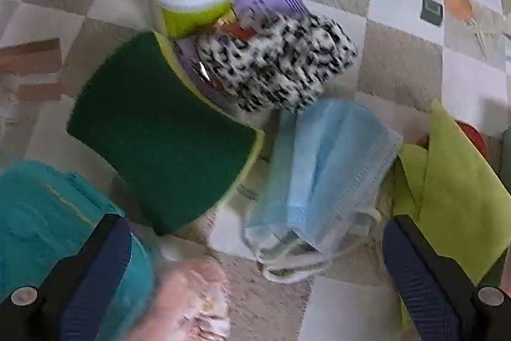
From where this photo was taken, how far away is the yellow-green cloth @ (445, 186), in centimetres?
About 20.4 cm from the camera.
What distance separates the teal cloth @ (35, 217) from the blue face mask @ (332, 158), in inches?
6.0 in or so.
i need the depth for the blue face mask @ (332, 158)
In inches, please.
Roughly 8.0 in from the viewpoint.
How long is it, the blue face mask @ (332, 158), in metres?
I make the blue face mask @ (332, 158) about 0.100 m.
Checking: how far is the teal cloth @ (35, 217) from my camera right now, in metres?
It's 0.122 m away.
